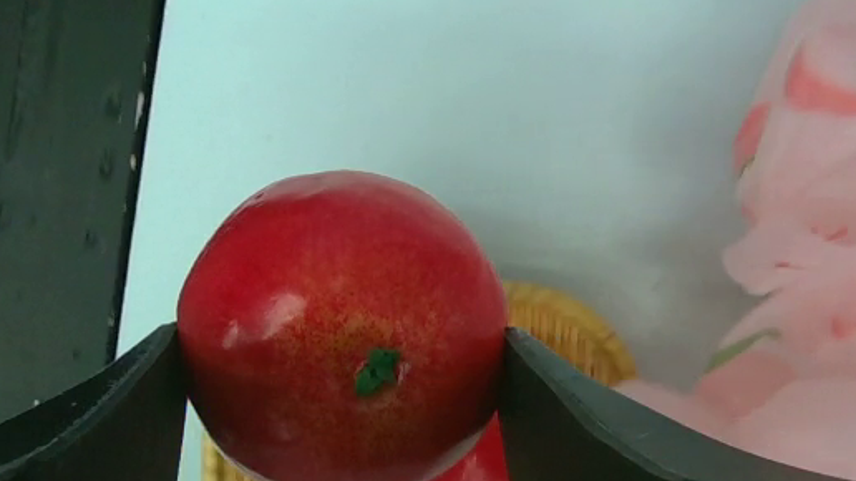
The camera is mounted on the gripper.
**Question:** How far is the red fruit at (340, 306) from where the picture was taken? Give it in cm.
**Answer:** ~11.5 centimeters

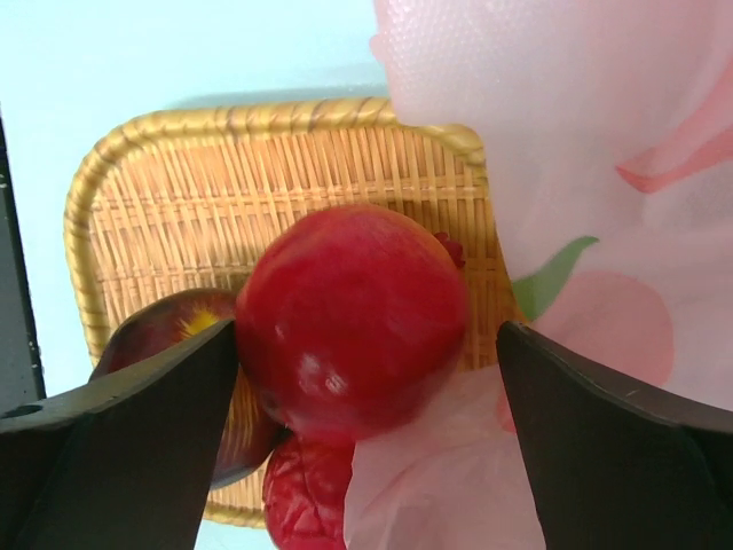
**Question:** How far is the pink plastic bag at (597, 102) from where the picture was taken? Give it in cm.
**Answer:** ~15.1 centimeters

